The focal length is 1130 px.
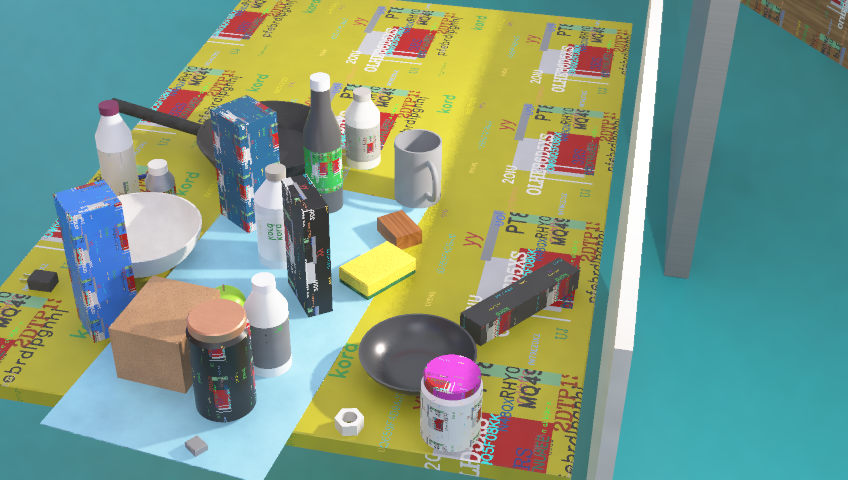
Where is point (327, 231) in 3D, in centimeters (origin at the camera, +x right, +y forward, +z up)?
(-13.2, 154.7, 1.2)

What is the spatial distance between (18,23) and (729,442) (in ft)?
10.027

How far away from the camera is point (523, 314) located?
5.292 feet

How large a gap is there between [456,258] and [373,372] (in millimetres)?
305

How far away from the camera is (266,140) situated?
172.5 cm

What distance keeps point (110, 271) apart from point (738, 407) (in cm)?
161.3

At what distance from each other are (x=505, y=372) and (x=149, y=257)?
581 millimetres

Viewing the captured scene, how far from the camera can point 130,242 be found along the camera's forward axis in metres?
1.752

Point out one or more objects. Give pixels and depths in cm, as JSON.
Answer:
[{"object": "bottle", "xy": [116, 150], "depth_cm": 177.8}]

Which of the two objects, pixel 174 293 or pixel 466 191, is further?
pixel 466 191

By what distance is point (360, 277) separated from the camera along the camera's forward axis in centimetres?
165.1

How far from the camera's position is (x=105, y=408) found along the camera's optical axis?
1462 mm

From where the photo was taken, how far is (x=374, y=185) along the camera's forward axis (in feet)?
6.262

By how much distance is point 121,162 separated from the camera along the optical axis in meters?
1.793

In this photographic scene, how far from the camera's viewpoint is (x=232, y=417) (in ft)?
4.705

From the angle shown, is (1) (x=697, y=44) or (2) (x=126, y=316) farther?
(1) (x=697, y=44)

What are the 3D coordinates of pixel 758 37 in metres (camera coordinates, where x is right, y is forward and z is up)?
(1.246, 4.227, 0.754)
